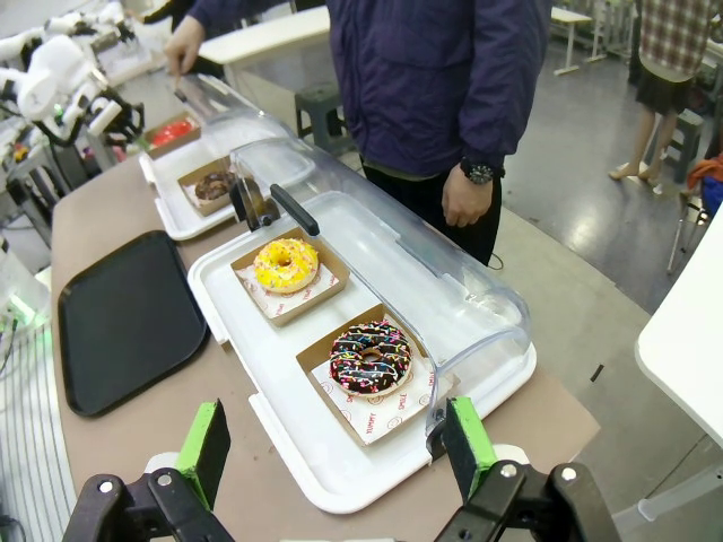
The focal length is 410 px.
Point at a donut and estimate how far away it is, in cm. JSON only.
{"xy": [359, 375], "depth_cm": 43.8}
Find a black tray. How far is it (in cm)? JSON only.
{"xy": [131, 322], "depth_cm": 58.6}
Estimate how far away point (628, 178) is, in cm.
199.7
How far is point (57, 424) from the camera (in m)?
0.62
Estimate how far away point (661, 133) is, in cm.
165.6
